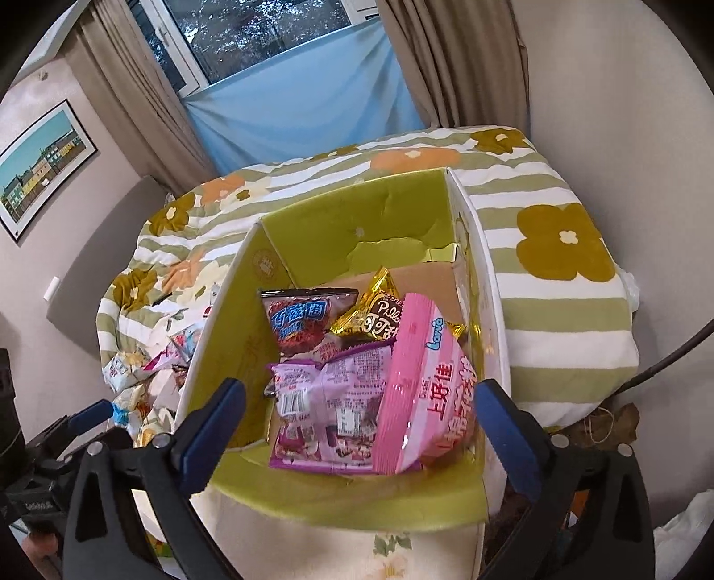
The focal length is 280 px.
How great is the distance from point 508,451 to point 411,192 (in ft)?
0.922

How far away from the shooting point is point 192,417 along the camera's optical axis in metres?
0.077

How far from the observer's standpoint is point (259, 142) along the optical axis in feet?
4.404

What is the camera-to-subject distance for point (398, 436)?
0.490ft

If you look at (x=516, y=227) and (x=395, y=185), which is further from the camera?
(x=516, y=227)

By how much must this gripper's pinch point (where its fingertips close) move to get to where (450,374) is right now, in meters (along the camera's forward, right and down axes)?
(0.037, 0.059, 0.009)

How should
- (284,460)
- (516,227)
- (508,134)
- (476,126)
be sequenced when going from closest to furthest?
1. (284,460)
2. (516,227)
3. (508,134)
4. (476,126)

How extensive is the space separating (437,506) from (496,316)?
114 millimetres

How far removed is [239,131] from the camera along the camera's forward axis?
1269 millimetres

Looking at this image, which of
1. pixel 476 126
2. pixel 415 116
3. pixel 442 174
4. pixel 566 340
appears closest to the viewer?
pixel 442 174

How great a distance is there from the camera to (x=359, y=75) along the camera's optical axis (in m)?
1.007

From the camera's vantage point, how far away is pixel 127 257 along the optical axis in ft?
3.550

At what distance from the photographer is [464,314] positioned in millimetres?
279

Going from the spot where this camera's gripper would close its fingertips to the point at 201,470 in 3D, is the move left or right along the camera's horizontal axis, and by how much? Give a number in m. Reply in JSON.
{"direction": "left", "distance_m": 0.051}

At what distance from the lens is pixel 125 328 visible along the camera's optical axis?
826mm

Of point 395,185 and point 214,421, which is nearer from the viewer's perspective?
point 214,421

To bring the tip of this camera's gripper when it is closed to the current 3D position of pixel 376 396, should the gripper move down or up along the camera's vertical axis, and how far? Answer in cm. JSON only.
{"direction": "down", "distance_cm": 3.6}

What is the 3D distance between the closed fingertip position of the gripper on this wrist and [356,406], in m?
0.088

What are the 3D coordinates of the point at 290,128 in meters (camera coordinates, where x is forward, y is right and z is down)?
(1.271, -0.380, -0.999)

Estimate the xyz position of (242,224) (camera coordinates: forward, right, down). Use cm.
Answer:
(97.7, -45.6, -32.1)

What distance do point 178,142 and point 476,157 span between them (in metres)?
1.524

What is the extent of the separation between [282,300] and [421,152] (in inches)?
30.61

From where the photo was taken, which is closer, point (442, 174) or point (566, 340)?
point (442, 174)

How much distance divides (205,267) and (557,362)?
3.732 ft

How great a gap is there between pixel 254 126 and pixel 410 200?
1480 millimetres

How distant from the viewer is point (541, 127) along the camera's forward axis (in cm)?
78.2

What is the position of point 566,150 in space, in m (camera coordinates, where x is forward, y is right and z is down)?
(0.668, 0.777, -0.578)
